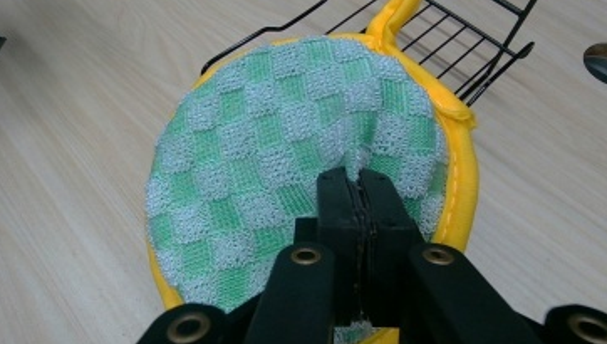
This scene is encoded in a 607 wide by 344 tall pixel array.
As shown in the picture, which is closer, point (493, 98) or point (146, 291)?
point (146, 291)

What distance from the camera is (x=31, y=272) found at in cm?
25.4

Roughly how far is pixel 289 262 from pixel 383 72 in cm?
8.5

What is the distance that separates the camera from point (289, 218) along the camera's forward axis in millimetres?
118

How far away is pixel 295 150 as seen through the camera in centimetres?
12.6

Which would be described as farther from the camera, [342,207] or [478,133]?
[478,133]

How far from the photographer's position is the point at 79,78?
331 millimetres

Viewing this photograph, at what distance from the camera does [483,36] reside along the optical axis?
0.280 m

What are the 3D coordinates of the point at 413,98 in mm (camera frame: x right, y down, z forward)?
(38, -25, 124)

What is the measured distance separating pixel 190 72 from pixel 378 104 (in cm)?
24.5

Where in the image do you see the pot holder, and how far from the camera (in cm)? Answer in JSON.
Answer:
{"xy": [299, 166], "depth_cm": 12.4}

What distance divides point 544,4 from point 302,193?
0.357 metres

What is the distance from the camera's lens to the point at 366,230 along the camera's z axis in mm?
80

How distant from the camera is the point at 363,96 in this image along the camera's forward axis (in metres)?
0.124

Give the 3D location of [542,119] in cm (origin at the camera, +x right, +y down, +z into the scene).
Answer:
(19.0, -4.1, 28.1)

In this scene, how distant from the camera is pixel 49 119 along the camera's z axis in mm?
313

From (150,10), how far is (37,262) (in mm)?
248

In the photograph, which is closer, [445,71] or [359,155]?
[359,155]
